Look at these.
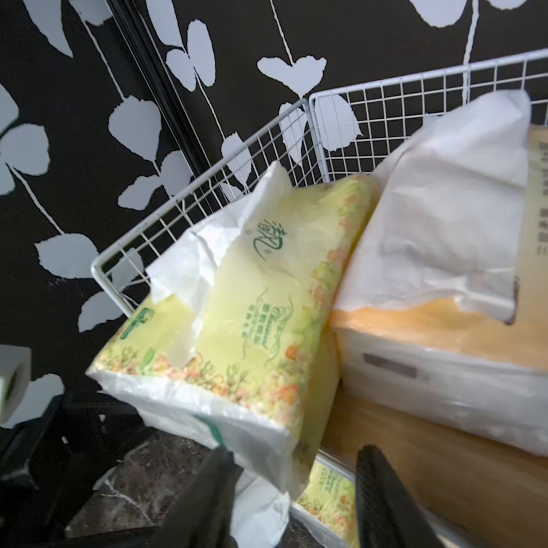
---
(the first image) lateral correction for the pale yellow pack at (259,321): Left
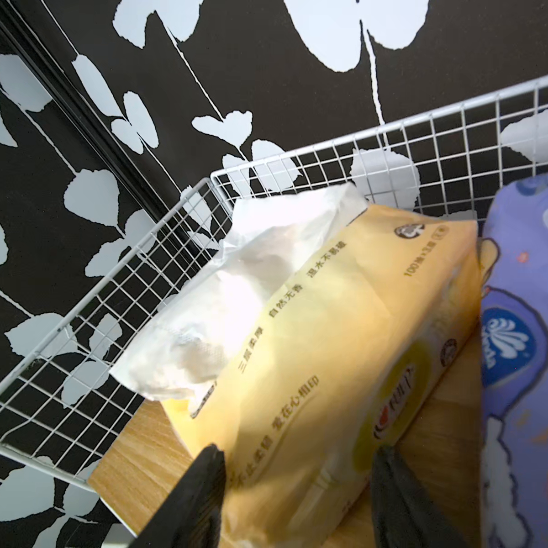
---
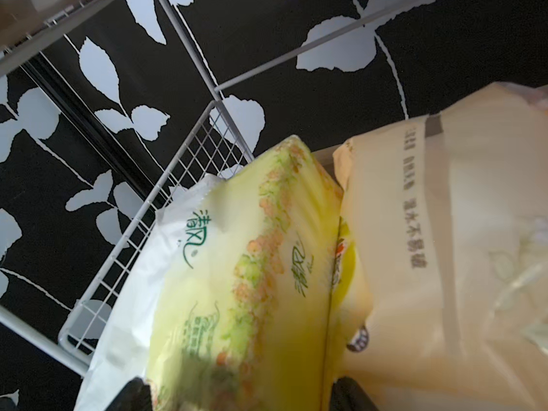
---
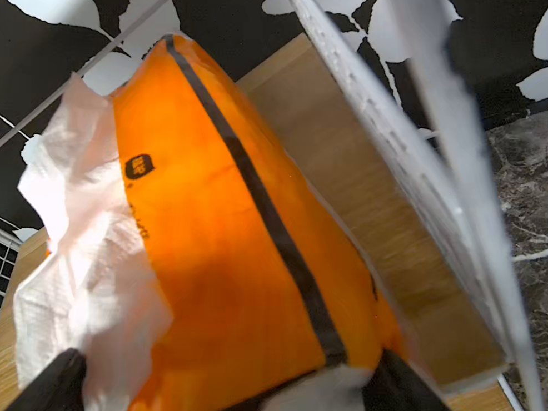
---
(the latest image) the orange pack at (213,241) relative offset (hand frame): Left: 0 centimetres, then up: 2 centimetres, then forward: 2 centimetres
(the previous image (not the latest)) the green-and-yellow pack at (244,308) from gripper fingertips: 2 centimetres
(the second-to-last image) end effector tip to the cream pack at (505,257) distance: 8 centimetres
